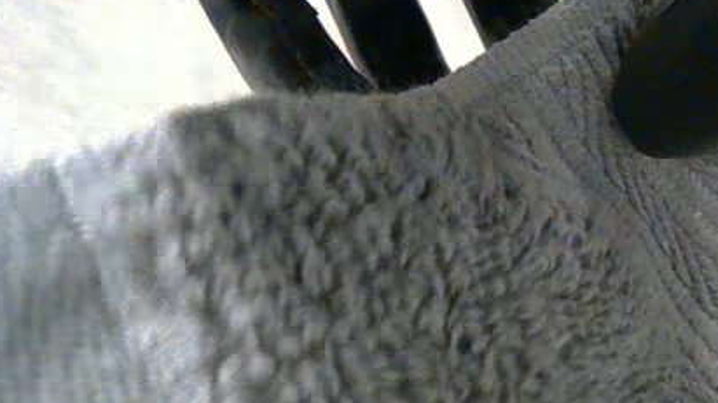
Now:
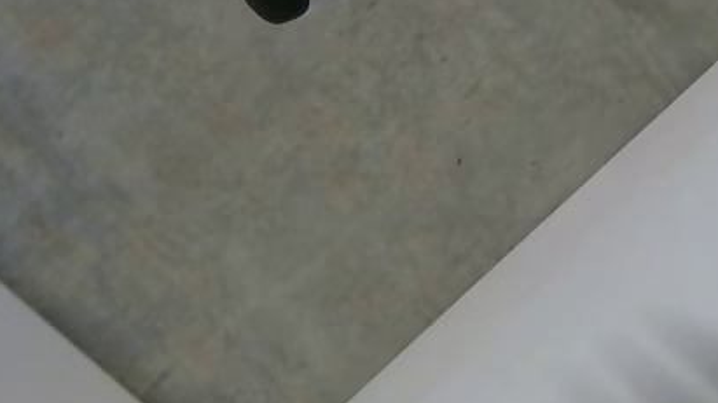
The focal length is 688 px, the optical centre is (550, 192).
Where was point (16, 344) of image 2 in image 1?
out of view
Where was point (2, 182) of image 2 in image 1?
out of view
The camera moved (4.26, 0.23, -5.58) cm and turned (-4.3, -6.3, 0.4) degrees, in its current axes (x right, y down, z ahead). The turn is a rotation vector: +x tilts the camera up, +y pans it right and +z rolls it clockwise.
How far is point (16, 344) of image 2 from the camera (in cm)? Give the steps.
In image 1: out of view, so can't triangulate
Depth ≈ 52.4 cm
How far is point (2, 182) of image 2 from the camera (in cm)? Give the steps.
In image 1: out of view, so can't triangulate
Depth ≈ 57.1 cm
